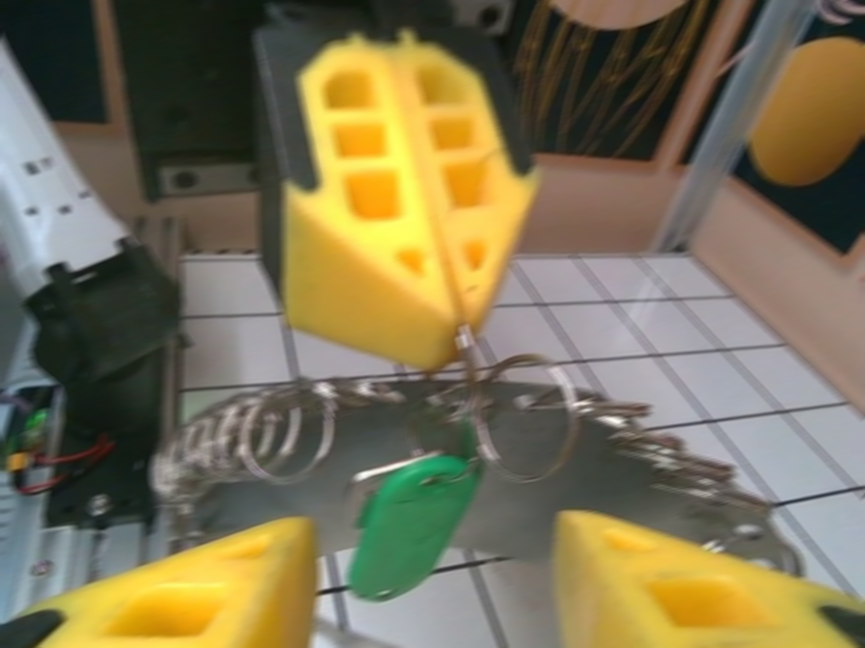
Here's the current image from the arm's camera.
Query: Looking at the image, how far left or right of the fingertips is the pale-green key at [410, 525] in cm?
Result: Roughly 0.4 cm to the left.
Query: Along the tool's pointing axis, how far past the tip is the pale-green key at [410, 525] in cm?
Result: 2.1 cm from the fingertips.
